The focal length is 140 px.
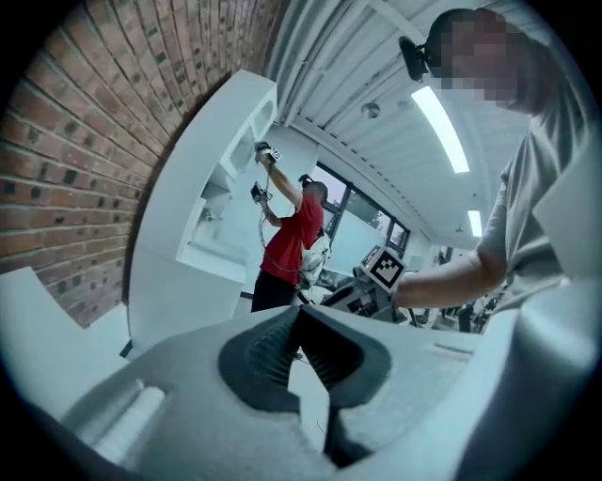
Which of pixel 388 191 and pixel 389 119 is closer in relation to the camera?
pixel 389 119

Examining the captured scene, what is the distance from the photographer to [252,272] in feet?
6.362

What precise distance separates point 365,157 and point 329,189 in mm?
883

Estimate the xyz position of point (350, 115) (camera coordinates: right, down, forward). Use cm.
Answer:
(67.4, -168.5, 150.4)

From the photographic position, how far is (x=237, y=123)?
22.54 inches

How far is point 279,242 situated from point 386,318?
2.860 ft

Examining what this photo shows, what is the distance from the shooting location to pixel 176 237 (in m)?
0.534

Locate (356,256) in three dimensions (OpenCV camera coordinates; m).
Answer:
(1.206, 0.377, 2.964)

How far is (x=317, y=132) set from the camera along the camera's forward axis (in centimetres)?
195.4

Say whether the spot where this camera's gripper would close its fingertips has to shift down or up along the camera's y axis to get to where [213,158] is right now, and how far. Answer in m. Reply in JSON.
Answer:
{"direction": "up", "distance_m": 0.437}

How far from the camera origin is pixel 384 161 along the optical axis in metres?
2.068

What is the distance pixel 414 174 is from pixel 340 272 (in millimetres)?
2366

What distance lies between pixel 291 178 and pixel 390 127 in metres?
1.580

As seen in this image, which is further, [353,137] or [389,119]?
[353,137]

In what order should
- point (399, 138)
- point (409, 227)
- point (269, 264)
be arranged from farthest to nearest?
point (409, 227) > point (399, 138) > point (269, 264)

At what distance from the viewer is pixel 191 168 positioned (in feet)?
1.728

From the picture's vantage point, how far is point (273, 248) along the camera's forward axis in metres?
1.033

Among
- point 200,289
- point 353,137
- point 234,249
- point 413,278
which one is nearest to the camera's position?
point 413,278

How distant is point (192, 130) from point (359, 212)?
2.991 metres

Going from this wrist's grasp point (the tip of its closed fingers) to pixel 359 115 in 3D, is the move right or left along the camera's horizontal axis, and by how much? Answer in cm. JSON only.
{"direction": "right", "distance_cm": 77.6}

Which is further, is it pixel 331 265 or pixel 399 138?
pixel 331 265

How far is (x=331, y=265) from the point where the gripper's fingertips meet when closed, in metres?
2.756

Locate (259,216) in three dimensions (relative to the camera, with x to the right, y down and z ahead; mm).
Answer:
(-566, -304, 1876)

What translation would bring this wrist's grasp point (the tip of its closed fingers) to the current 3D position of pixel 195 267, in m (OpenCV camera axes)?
(-0.511, 0.083, 0.470)

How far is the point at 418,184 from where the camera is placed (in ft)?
7.048

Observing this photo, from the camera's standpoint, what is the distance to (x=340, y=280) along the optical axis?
9.482ft

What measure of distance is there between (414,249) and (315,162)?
3635mm
